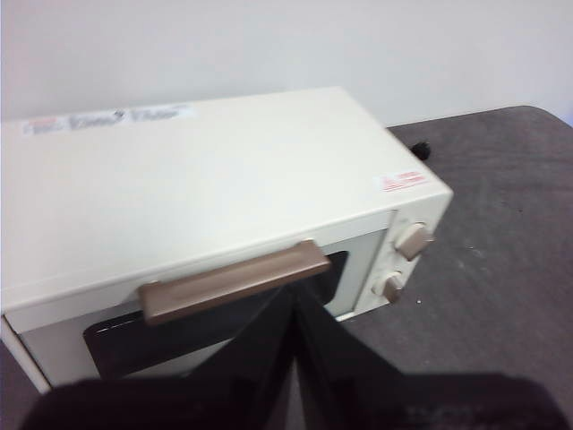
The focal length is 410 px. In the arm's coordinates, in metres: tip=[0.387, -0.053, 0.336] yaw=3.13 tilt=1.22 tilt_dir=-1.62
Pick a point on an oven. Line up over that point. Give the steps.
Oven: pixel (207, 179)
Going straight down, the gripper lands: below the picture
Error right in the picture ≈ -0.062 m
Error up in the picture ≈ 0.199 m
Picture right, in the arm's axes = (cos(yaw), sin(yaw)) = (cos(3.13), sin(3.13)) = (-1.000, 0.012)
Picture up, in the arm's axes = (-sin(yaw), cos(yaw)) = (-0.012, -1.000)
Move = error right · picture right + error up · picture up = -0.062 · (-1.000, 0.012) + 0.199 · (-0.012, -1.000) = (0.060, -0.200) m
Goal = tip + move = (0.387, -0.053) + (0.060, -0.200) = (0.447, -0.253) m
Distance to move = √(0.060² + (-0.200)²) = 0.209 m
Lined up before the move (within 0.02 m)? 0.209 ≥ 0.02, so no
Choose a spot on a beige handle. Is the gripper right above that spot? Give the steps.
Beige handle: pixel (235, 280)
Going straight down, the gripper lands: below the picture
Error right in the picture ≈ -0.029 m
Error up in the picture ≈ 0.112 m
Picture right, in the arm's axes = (cos(yaw), sin(yaw)) = (cos(3.13), sin(3.13)) = (-1.000, 0.012)
Picture up, in the arm's axes = (-sin(yaw), cos(yaw)) = (-0.012, -1.000)
Move = error right · picture right + error up · picture up = -0.029 · (-1.000, 0.012) + 0.112 · (-0.012, -1.000) = (0.028, -0.112) m
Goal = tip + move = (0.387, -0.053) + (0.028, -0.112) = (0.415, -0.165) m
Distance to move = √(0.028² + (-0.112)²) = 0.115 m
Lined up (within 0.02 m)? 0.115 ≥ 0.02, so no
